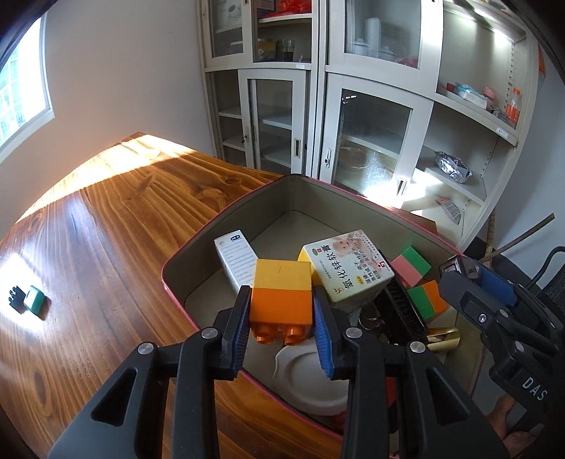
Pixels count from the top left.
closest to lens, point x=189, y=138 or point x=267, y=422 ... point x=267, y=422
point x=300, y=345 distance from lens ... 12.1cm
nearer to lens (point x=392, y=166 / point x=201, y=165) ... point x=201, y=165
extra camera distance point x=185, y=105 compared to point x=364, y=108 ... 39.2cm
